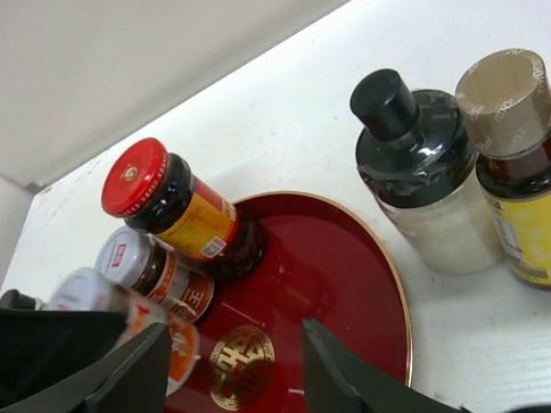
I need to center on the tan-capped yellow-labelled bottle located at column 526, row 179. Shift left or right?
right

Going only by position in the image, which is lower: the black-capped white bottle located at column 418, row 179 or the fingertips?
the fingertips

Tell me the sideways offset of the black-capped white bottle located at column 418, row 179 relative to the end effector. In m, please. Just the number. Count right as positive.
0.086

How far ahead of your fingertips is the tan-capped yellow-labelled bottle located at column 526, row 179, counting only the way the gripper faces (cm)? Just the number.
6.1

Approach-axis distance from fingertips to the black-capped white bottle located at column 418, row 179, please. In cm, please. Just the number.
8.8

